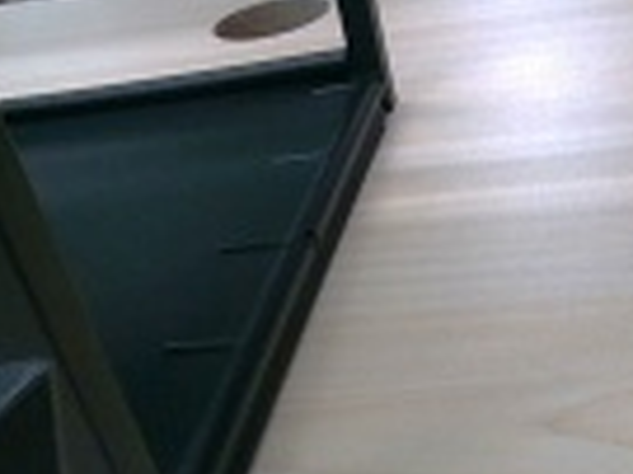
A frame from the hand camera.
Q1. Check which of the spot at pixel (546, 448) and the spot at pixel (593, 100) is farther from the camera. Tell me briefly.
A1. That would be the spot at pixel (593, 100).

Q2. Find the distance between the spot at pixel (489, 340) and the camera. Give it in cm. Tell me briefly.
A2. Around 11.6 centimeters.

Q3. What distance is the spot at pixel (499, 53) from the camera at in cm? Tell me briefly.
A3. About 19.8 centimeters from the camera.

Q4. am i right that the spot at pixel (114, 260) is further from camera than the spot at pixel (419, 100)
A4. nope

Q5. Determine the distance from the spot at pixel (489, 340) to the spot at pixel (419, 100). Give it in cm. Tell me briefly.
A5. Straight line: 7.9 centimeters.

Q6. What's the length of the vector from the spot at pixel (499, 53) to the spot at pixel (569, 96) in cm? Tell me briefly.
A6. Looks like 2.7 centimeters.

